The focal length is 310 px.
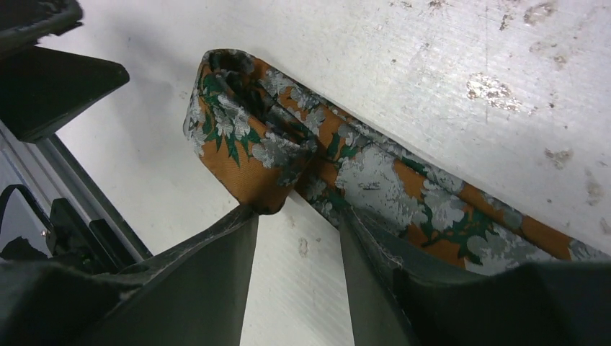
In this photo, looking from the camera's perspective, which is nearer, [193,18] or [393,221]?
[393,221]

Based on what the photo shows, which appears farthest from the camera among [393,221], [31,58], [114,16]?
[114,16]

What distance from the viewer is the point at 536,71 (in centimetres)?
12.1

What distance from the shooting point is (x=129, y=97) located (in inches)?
10.67

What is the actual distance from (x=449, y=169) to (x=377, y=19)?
0.261 ft

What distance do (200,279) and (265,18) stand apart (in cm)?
16.5

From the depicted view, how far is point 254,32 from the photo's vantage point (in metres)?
0.19

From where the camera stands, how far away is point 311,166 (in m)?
0.17

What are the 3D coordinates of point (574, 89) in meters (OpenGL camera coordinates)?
(0.101, 0.031, -0.115)

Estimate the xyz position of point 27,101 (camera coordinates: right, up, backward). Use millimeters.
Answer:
(-172, 44, -192)

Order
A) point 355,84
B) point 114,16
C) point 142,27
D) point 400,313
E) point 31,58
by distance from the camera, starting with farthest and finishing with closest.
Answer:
point 114,16
point 142,27
point 31,58
point 355,84
point 400,313

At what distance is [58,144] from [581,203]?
46.5cm

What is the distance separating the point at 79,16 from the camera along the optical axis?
12.4 cm

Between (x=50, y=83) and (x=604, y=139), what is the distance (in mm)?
286

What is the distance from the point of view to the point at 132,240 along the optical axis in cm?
29.2

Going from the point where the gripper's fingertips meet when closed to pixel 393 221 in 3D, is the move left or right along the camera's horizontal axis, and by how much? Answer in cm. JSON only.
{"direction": "right", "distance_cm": 4.3}

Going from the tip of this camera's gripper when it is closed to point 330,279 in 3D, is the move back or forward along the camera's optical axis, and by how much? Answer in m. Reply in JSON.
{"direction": "forward", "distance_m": 0.028}

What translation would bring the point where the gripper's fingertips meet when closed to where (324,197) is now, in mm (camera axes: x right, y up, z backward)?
(14, 5, -15)

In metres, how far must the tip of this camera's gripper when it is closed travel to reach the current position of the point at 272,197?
0.01

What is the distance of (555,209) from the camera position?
0.12m

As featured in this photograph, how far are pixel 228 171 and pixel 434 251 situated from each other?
0.10 m

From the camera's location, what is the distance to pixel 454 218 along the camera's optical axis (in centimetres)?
12.7

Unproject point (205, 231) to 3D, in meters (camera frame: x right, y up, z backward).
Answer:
(-0.033, -0.020, -0.106)

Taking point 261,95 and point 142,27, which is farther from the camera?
point 142,27

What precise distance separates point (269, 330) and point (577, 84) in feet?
0.67

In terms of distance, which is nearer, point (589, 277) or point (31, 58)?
point (589, 277)

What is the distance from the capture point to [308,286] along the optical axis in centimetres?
18.5
